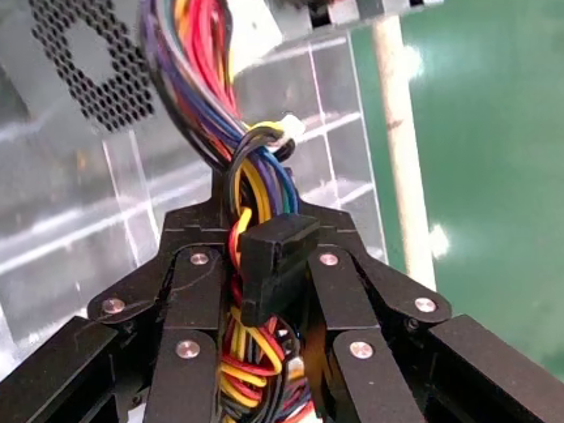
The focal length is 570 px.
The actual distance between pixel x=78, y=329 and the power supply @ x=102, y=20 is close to 0.18 m.
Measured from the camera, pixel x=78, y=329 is 0.10 m away.
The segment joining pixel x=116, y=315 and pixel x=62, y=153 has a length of 0.30 m.
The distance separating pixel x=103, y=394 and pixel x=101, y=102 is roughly 0.21 m.
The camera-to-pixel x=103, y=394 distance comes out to 0.10 m.
